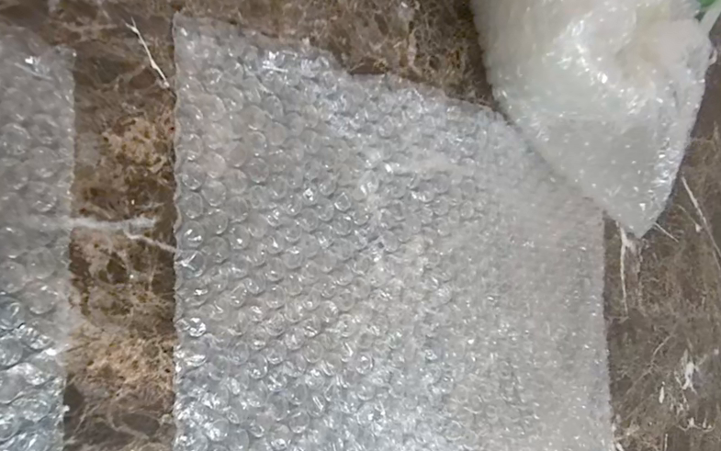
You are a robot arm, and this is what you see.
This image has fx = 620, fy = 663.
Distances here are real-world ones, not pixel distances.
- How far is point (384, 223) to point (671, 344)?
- Around 29.3 centimetres
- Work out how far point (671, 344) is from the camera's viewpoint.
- Around 48.4 centimetres
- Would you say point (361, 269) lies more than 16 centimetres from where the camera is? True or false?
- True
